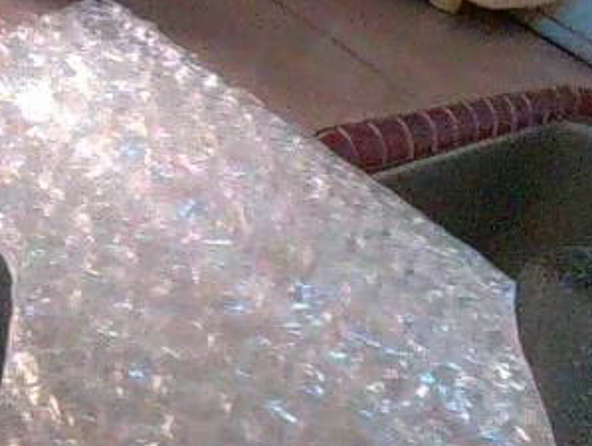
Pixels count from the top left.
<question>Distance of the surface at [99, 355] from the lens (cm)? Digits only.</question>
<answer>12.4</answer>
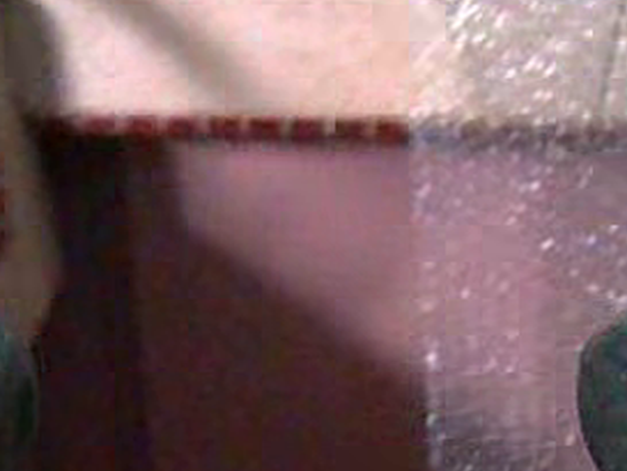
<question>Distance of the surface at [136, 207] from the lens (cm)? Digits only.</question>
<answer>52.1</answer>
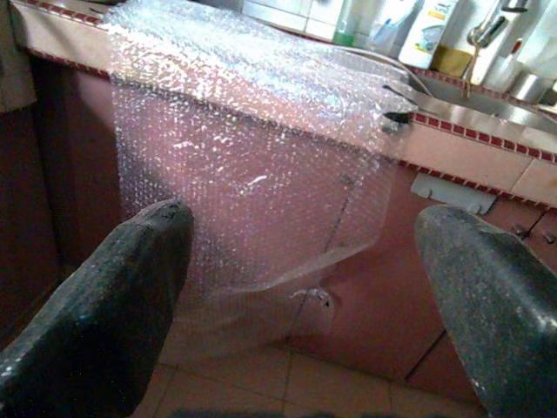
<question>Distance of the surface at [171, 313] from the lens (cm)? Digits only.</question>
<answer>7.9</answer>
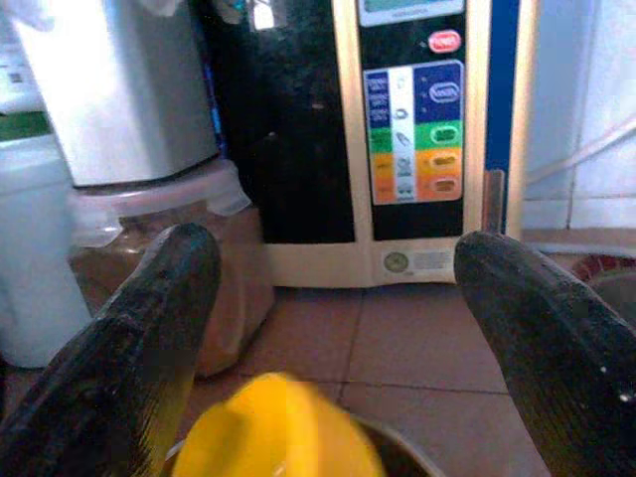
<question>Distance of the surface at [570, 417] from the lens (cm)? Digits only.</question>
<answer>6.4</answer>
